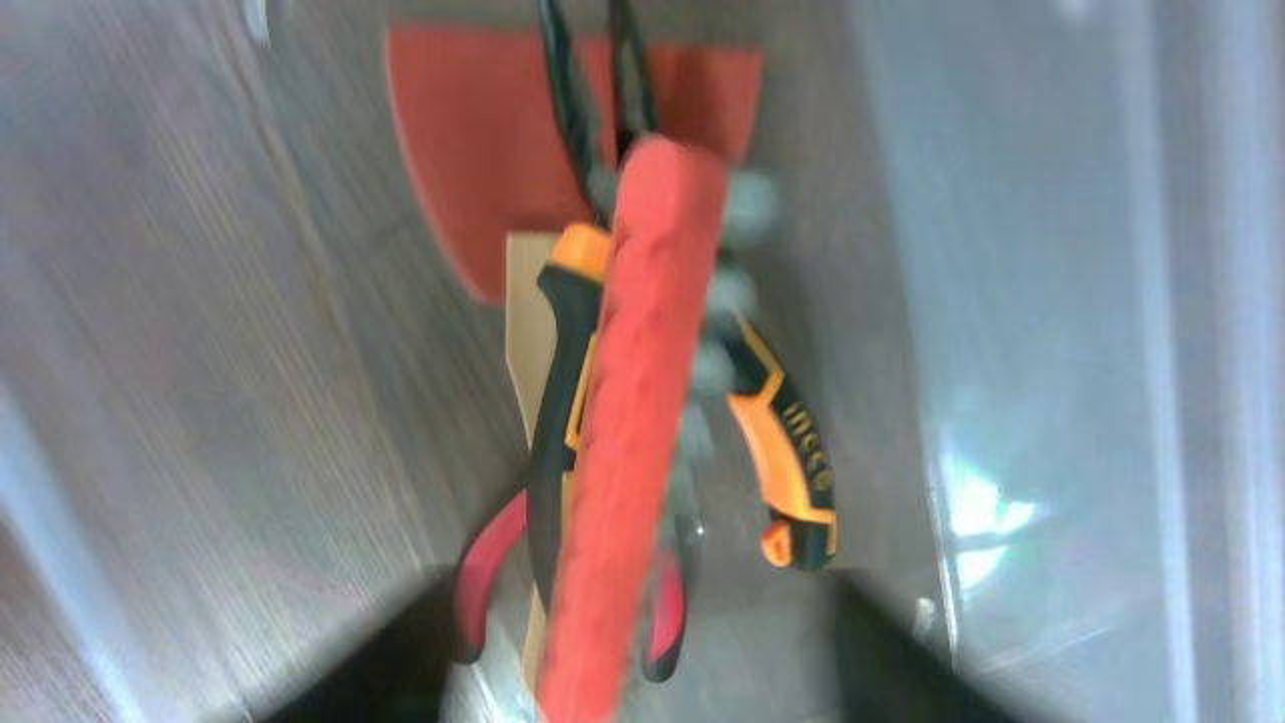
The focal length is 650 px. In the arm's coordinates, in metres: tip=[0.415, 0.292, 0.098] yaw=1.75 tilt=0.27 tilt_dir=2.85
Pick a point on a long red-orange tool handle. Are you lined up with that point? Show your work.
Long red-orange tool handle: pixel (633, 404)
Going straight down, the gripper lands at: (609, 480)
Error right in the picture ~ 0.005 m
Error up in the picture ~ 0.016 m
Picture right, in the arm's axes = (cos(yaw), sin(yaw)) = (cos(1.75), sin(1.75)) = (-0.178, 0.984)
Picture up, in the arm's axes = (-sin(yaw), cos(yaw)) = (-0.984, -0.178)
Move = error right * picture right + error up * picture up = 0.005 * (-0.178, 0.984) + 0.016 * (-0.984, -0.178) = (-0.017, 0.002) m
New position = tip + move = (0.415, 0.292) + (-0.017, 0.002) = (0.398, 0.294) m
Length of the move = sqrt((-0.017)**2 + 0.002**2) = 0.017 m
Lined up (within 0.02 m)? 0.017 < 0.02, so yes
